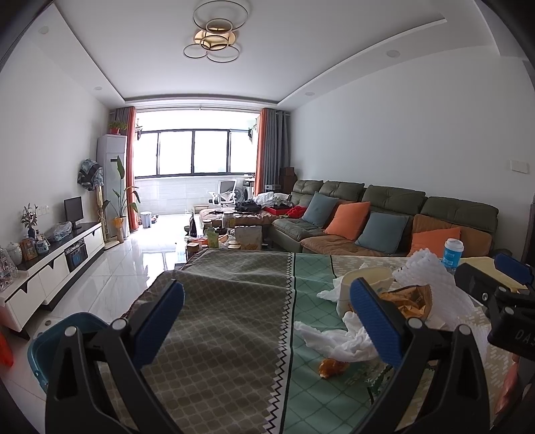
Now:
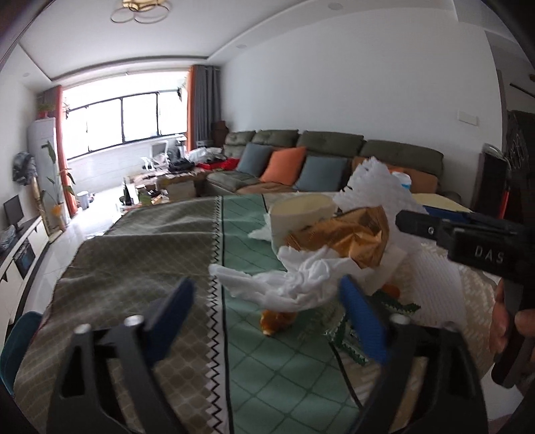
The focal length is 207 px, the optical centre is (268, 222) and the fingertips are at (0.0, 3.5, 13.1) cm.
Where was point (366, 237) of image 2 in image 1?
[413, 309]
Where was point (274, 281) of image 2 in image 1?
[338, 338]
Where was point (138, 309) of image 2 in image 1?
[217, 343]
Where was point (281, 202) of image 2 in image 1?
[350, 273]
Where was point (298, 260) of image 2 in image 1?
[358, 324]
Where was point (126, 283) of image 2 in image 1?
[205, 319]
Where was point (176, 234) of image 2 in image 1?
[253, 284]
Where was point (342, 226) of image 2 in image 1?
[395, 299]
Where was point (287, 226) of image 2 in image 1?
[351, 296]
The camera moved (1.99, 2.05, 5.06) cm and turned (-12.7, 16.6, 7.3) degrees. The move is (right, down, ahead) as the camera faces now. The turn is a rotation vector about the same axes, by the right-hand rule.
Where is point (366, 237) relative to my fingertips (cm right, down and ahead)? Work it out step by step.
In image 1: (413, 309)
Lens distortion: too large to triangulate
Estimated depth: about 16.4 cm
Right of the camera: about 8.5 cm
Down from the camera: about 1.3 cm
Offset = (right, down, depth) - fingertips = (8.5, 1.3, 16.4) - (0.0, 3.5, 13.1) = (8.5, -2.2, 3.3) cm
Between the fingers? no
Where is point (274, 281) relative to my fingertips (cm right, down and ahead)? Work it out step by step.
In image 1: (338, 338)
Lens distortion: too large to triangulate
Estimated depth: about 13.4 cm
Right of the camera: about 0.4 cm
Down from the camera: about 4.0 cm
Offset = (right, down, depth) - fingertips = (0.4, 4.0, 13.4) - (0.0, 3.5, 13.1) = (0.4, 0.5, 0.3) cm
Between the fingers? yes
